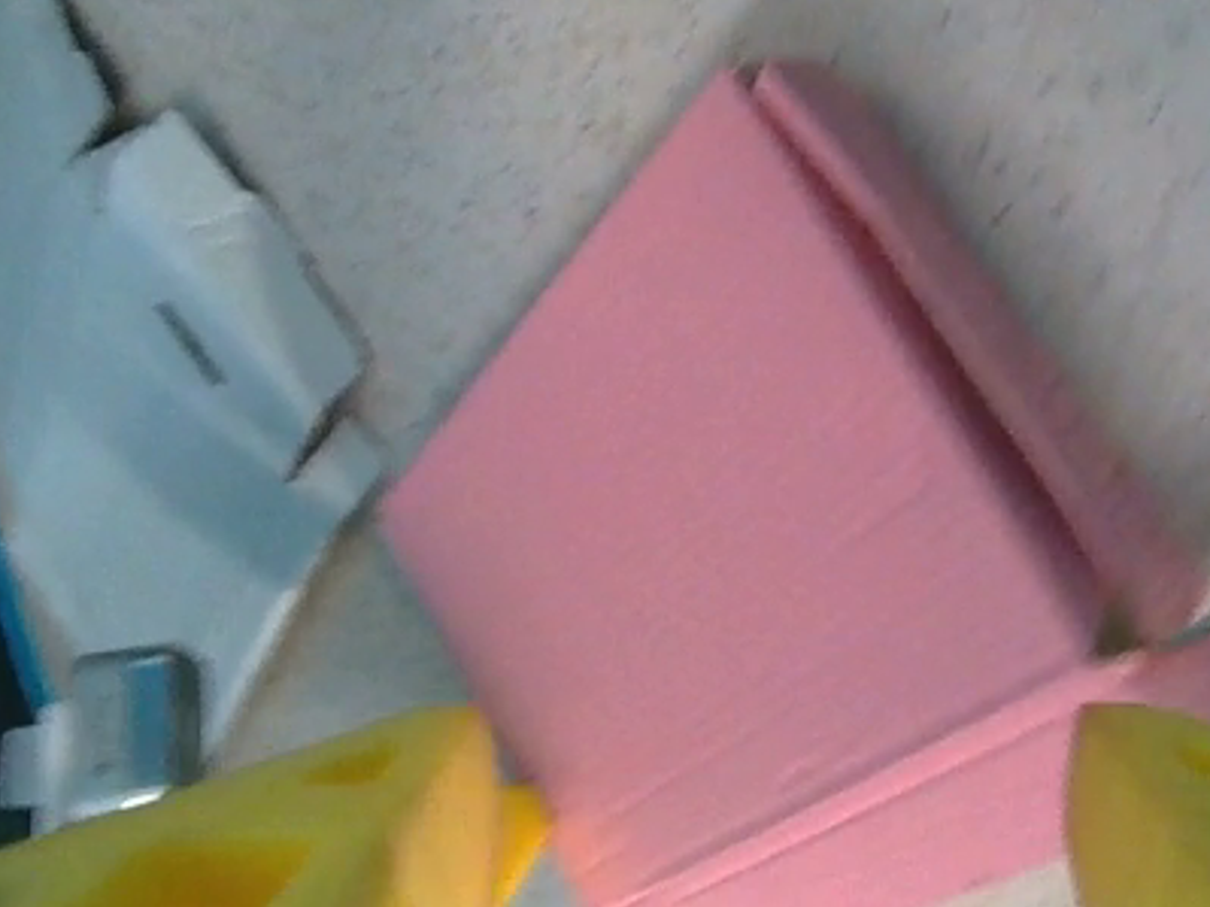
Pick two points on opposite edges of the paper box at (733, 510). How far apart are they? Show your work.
Real span ≈ 15.4 cm
Edge pixels: (571, 263), (979, 884)
Span in the image = √((979 − 571)² + (884 − 263)²) = 743 px
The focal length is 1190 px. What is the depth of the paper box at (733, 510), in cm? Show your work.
Depth = focal length × real span / span in the image = 1190 × 15.4 / 743 = 24.7 cm
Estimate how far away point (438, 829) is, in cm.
8.0
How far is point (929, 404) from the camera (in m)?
0.211
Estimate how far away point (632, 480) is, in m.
0.270
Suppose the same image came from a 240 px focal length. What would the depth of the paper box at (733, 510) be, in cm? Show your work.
Depth = focal length × real span / span in the image = 240 × 15.4 / 743 = 5.0 cm
